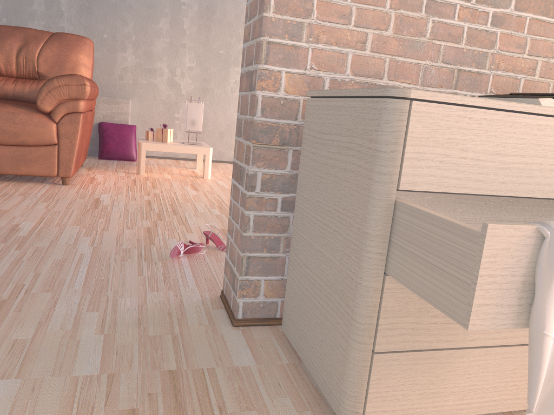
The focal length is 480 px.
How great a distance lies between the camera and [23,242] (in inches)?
68.7

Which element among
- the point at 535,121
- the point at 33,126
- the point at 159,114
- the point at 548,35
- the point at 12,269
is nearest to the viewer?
the point at 535,121

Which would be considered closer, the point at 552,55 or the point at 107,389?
the point at 107,389

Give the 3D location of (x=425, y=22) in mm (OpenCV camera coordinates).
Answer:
(376, -470, 1216)

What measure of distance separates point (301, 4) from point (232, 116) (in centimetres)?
371

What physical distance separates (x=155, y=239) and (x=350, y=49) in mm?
1154

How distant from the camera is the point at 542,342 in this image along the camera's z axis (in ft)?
2.02

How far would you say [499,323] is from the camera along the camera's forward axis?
621mm

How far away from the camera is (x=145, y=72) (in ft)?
14.7

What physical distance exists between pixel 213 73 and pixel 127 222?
2816 mm

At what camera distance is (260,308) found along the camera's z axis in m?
1.26

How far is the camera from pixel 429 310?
847 mm

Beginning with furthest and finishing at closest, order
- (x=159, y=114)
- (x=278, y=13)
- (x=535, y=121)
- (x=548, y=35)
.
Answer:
(x=159, y=114) → (x=548, y=35) → (x=278, y=13) → (x=535, y=121)

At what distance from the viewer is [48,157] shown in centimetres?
279

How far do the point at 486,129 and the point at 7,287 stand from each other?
128cm

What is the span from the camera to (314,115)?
3.47 ft

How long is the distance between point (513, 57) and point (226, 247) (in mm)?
954

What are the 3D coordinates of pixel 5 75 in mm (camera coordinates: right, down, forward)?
(-1855, -904, 3280)

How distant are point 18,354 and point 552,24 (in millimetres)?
1572

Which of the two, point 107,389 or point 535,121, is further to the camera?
point 107,389

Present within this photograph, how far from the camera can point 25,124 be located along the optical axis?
2.70 meters

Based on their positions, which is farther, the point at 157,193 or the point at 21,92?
the point at 21,92

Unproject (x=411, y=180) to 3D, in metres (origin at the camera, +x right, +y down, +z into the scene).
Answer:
(0.22, -0.04, 0.78)
